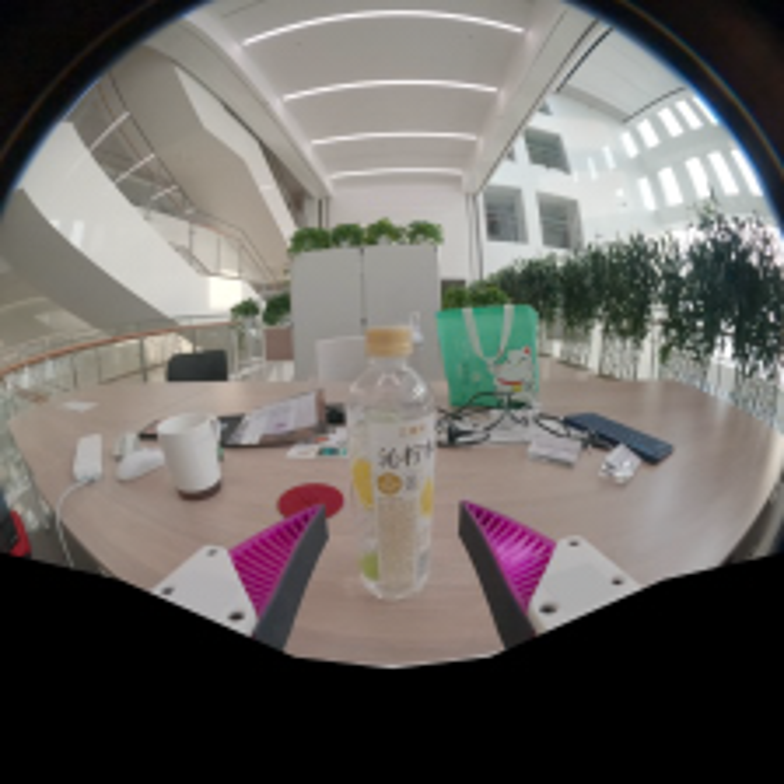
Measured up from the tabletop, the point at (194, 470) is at five centimetres.
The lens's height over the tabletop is twenty-three centimetres.
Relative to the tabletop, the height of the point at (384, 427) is sixteen centimetres.
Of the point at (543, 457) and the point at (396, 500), the point at (396, 500) is higher.
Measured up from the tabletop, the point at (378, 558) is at six centimetres.
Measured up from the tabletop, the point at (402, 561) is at five centimetres.
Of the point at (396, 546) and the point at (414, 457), the point at (396, 546) is lower.
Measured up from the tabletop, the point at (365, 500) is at eleven centimetres.
